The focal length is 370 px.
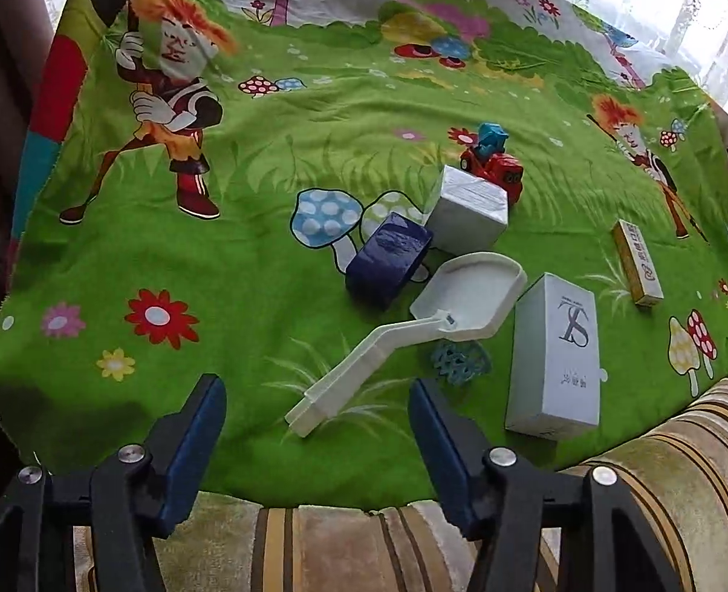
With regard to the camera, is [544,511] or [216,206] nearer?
[544,511]

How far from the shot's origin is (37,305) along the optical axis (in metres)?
0.138

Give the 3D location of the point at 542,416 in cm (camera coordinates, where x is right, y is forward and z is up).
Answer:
(8.6, 15.7, -5.7)

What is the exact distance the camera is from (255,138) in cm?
25.0

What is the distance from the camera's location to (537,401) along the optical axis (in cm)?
16.2

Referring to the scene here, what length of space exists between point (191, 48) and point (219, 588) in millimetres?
356

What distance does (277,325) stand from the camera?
17.9 cm

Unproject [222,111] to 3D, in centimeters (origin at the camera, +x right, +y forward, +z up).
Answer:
(-11.1, 26.1, 15.1)

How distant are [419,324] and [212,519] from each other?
120 mm

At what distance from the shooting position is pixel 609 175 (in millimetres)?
339

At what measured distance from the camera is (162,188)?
186 mm

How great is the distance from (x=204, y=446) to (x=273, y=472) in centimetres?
7.0

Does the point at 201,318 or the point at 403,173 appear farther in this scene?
the point at 403,173

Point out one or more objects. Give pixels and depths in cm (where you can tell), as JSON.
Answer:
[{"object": "dark blue box", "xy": [387, 258], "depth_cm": 19.3}, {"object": "red toy car", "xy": [494, 158], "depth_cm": 24.9}, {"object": "tall white box", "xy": [558, 355], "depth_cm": 17.2}, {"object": "green cartoon cloth", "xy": [260, 240], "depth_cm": 20.2}, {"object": "small white box", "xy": [469, 215], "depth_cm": 20.3}, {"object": "long narrow box", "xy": [637, 261]}]

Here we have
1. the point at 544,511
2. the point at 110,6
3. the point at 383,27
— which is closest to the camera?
the point at 544,511

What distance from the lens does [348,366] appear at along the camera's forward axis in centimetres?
15.9

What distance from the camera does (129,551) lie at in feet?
0.141

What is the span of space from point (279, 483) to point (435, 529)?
0.225 feet
